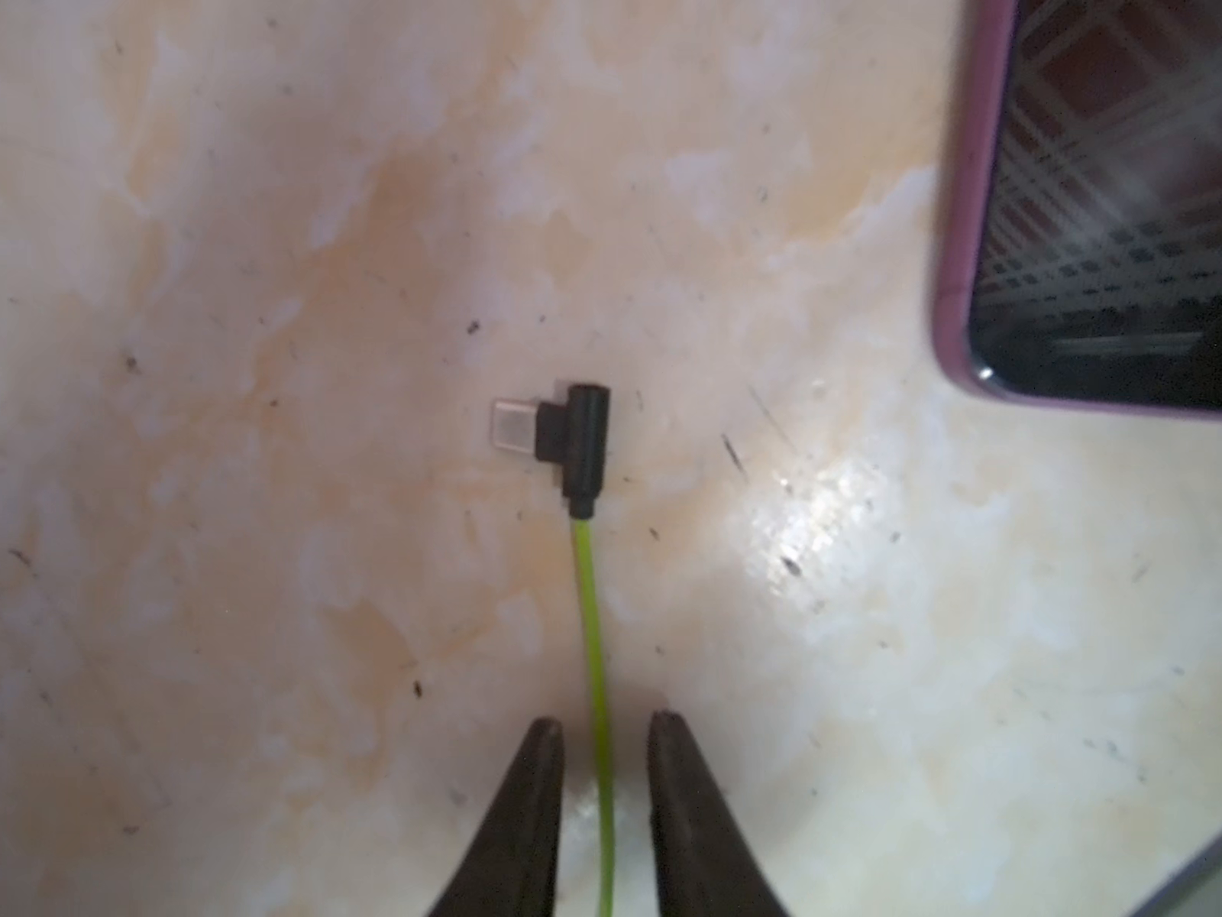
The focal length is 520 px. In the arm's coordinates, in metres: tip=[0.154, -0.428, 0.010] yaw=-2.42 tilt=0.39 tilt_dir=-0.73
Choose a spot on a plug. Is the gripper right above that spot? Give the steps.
Plug: at (560, 434)
Going straight down, the gripper lands at: (602, 742)
Offset right in the image ≈ -0.007 m
Offset up in the image ≈ 0.054 m
Image right, in the arm's axes = (cos(yaw), sin(yaw)) = (cos(-2.42), sin(-2.42)) = (-0.751, -0.661)
Image up, in the arm's axes = (-sin(yaw), cos(yaw)) = (0.661, -0.751)
Move = offset right · image right + offset up · image up = -0.007 · (-0.751, -0.661) + 0.054 · (0.661, -0.751) = (0.041, -0.036) m
Goal = tip + move = (0.154, -0.428) + (0.041, -0.036) = (0.195, -0.464) m
Length of the move = √(0.041² + (-0.036)²) = 0.055 m
Lined up (within 0.02 m)? 0.055 ≥ 0.02, so no
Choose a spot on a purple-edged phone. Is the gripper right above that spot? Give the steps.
Purple-edged phone: at (1136, 259)
Going straight down, the gripper lands at: (602, 742)
Offset right in the image ≈ 0.081 m
Offset up in the image ≈ 0.078 m
Image right, in the arm's axes = (cos(yaw), sin(yaw)) = (cos(-2.42), sin(-2.42)) = (-0.751, -0.661)
Image up, in the arm's axes = (-sin(yaw), cos(yaw)) = (0.661, -0.751)
Move = offset right · image right + offset up · image up = 0.081 · (-0.751, -0.661) + 0.078 · (0.661, -0.751) = (-0.009, -0.112) m
Goal = tip + move = (0.154, -0.428) + (-0.009, -0.112) = (0.145, -0.540) m
Length of the move = √((-0.009)² + (-0.112)²) = 0.112 m
Lined up (within 0.02 m)? 0.112 ≥ 0.02, so no
